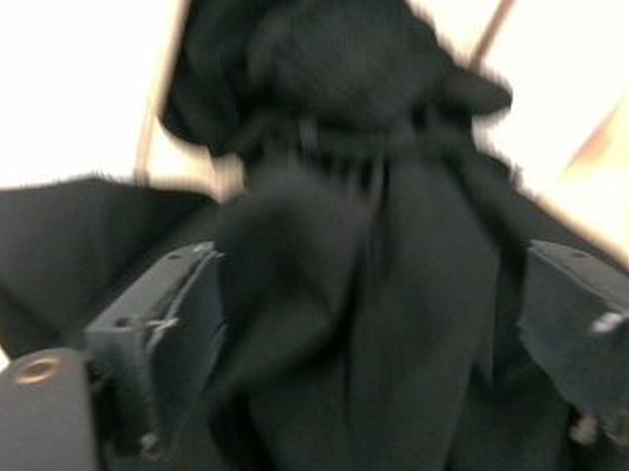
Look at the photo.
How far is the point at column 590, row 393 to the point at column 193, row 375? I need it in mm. My estimate is 74 mm.
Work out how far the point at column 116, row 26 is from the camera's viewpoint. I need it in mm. It's about 294 mm away.
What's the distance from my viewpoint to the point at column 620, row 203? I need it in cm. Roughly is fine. Maybe 24 cm.
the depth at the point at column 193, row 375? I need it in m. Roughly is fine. About 0.08 m.
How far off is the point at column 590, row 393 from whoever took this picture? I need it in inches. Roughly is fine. About 3 in.
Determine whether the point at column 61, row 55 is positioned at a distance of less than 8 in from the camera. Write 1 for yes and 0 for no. 0
